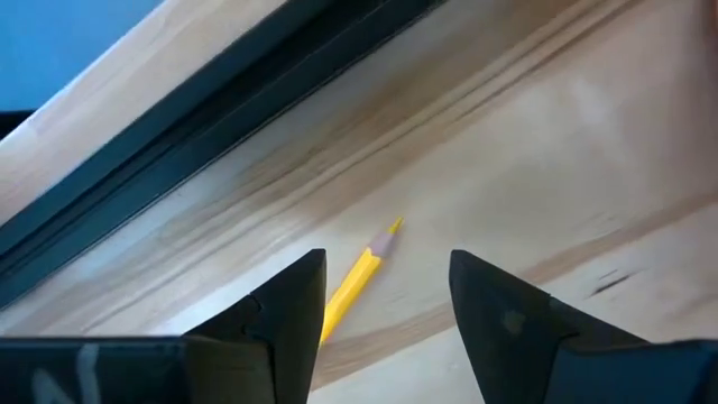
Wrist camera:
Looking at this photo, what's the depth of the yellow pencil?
approximately 125 mm
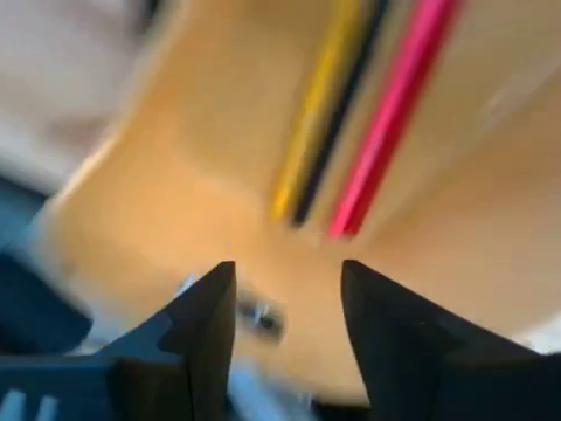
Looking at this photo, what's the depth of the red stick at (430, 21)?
approximately 140 mm
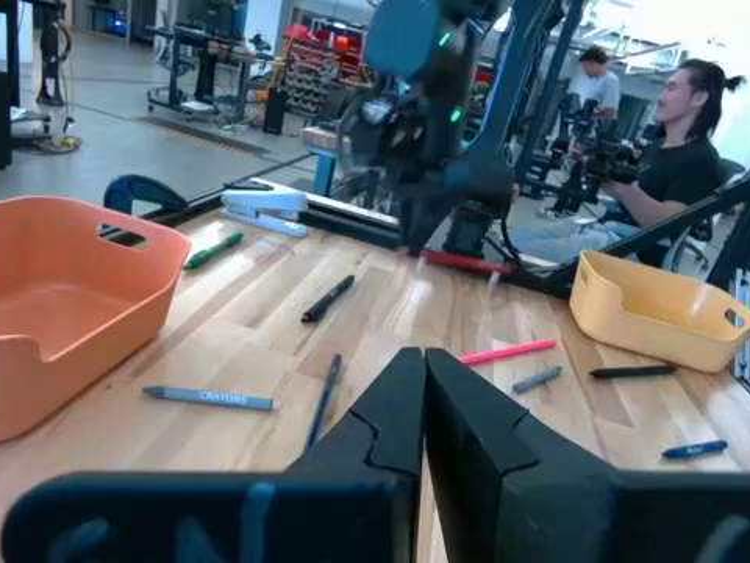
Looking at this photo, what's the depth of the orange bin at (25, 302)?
approximately 400 mm
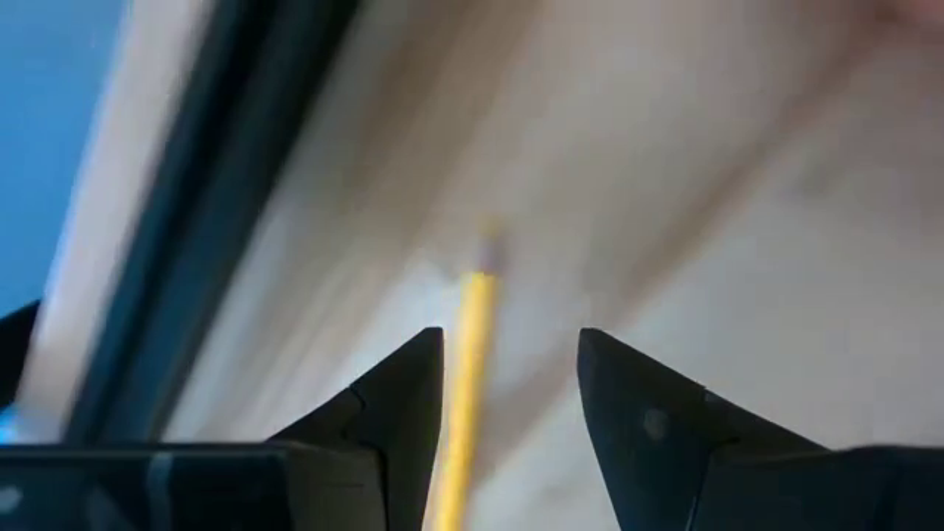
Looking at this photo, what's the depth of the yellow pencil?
approximately 124 mm
